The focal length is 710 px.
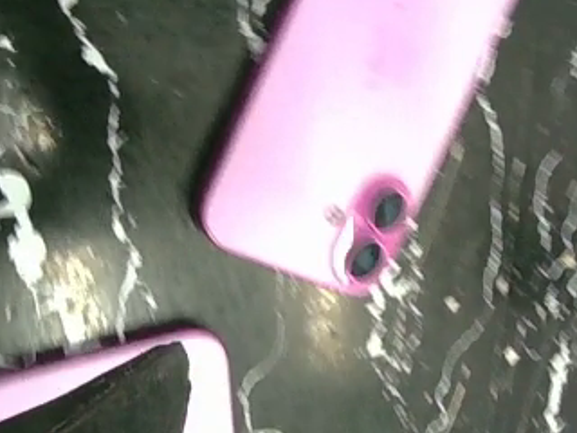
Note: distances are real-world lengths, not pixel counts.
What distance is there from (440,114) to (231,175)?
7.5 cm

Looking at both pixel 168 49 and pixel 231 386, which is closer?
pixel 168 49

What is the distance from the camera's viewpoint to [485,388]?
0.289 metres

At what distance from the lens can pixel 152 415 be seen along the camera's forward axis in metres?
0.132

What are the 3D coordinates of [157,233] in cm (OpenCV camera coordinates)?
(-3.6, 0.5, 20.6)

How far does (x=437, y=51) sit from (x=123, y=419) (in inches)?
6.13

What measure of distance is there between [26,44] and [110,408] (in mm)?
101

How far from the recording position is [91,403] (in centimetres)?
11.3

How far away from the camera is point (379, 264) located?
0.232 metres

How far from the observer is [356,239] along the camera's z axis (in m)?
0.226

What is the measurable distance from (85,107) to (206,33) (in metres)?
0.037

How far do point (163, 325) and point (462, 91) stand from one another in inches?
4.80

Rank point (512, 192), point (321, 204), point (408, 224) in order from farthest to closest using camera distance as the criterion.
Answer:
point (512, 192) > point (408, 224) > point (321, 204)

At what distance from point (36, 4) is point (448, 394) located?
0.199 meters

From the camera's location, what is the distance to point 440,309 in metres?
0.265

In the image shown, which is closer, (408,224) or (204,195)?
(204,195)

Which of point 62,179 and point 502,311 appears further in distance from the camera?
point 502,311

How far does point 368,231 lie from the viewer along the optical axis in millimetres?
228

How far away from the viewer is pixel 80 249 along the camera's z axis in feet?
0.648

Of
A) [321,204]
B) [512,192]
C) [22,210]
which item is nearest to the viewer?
[22,210]

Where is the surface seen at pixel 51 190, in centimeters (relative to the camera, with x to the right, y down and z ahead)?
(-5.9, -0.6, 19.1)

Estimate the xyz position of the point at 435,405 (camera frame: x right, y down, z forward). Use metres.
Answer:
(0.060, 0.077, 0.277)

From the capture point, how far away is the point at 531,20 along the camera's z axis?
25.0 cm
